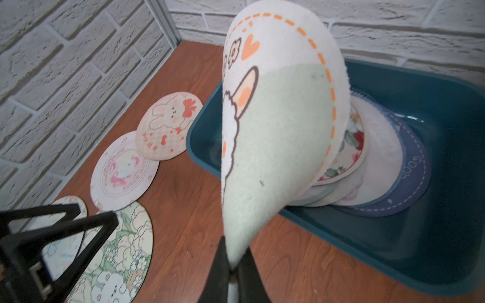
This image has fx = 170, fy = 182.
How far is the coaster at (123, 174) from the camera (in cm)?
35.0
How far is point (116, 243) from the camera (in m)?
0.31
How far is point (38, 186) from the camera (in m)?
0.43
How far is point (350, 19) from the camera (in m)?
0.28
